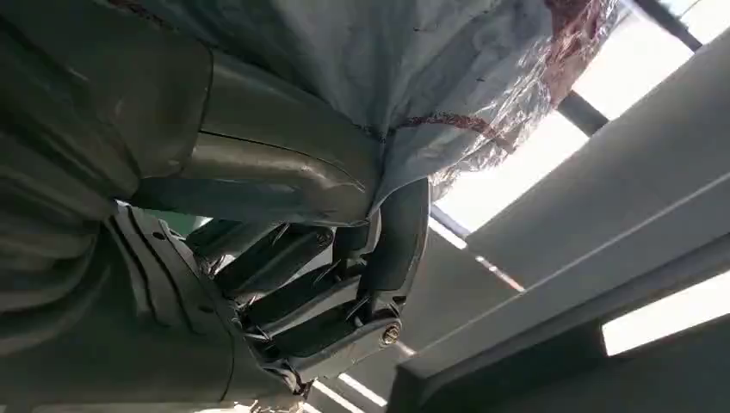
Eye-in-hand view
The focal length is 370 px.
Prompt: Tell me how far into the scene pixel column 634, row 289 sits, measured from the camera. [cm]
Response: I'd estimate 262.1 cm.

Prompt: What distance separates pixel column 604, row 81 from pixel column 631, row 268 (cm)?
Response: Just about 131.0 cm.

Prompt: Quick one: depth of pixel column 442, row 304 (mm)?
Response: It's 3506 mm away.

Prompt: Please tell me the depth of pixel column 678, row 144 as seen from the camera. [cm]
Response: Its depth is about 214.5 cm.

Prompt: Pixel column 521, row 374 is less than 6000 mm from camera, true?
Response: yes

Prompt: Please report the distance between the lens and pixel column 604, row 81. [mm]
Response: It's roughly 2286 mm from the lens.

